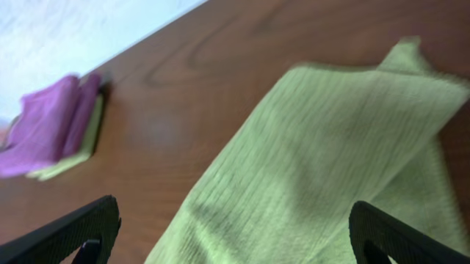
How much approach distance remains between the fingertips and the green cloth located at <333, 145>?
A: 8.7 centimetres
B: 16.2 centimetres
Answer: A
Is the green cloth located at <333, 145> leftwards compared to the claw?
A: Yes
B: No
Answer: B
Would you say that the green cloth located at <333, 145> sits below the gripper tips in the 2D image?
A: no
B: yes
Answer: A
